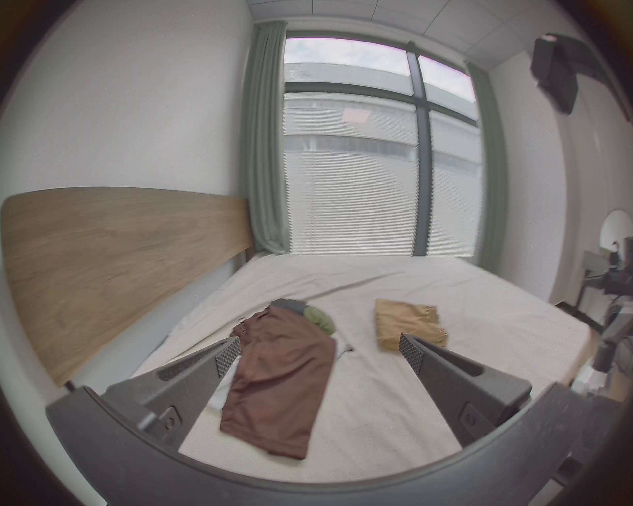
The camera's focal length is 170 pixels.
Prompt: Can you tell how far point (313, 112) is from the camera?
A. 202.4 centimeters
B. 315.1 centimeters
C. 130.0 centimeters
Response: C.

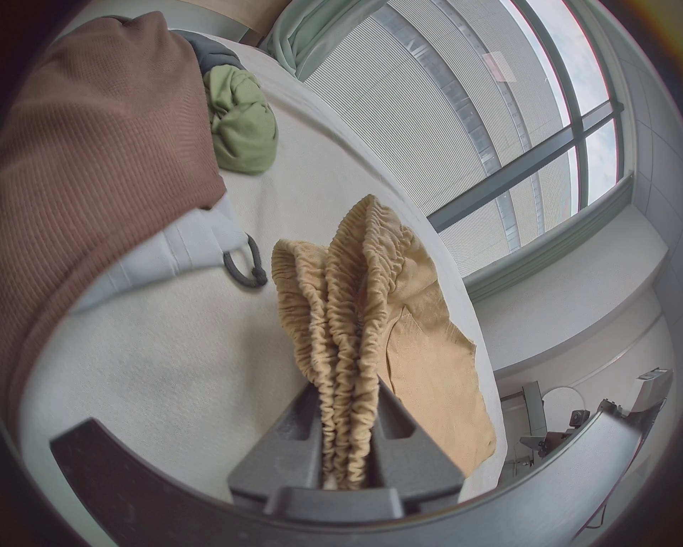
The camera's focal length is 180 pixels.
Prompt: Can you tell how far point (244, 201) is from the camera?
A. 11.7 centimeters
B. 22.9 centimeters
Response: A.

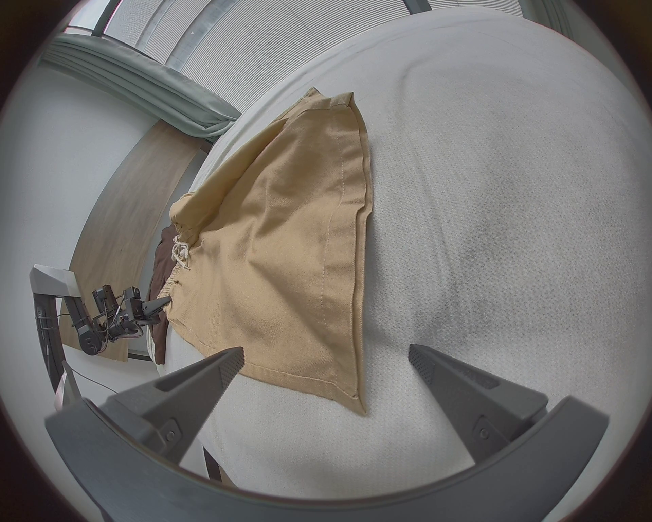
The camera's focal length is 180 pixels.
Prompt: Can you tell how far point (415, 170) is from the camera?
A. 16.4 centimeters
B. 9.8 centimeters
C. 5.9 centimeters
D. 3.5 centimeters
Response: B.

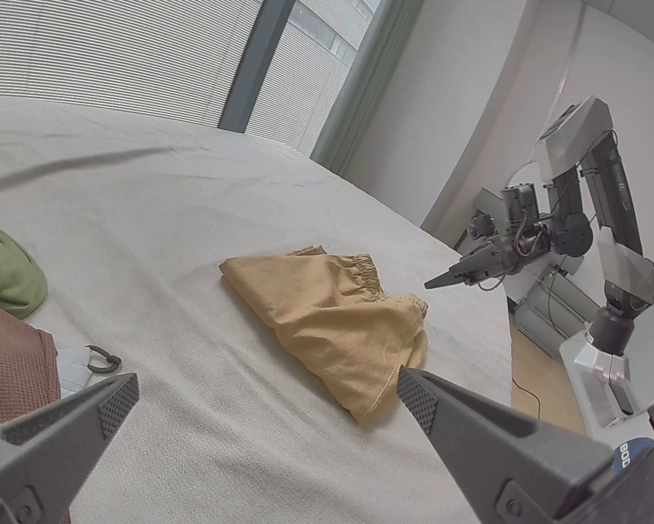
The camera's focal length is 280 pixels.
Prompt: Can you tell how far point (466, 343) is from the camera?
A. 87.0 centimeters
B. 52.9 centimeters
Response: B.

